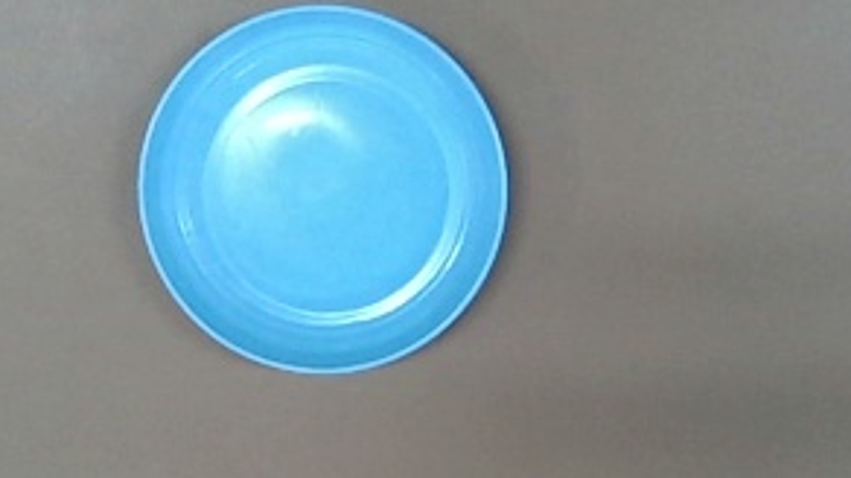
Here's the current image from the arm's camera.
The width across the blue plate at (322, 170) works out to 19.9cm.
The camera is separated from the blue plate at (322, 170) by 63.0cm.
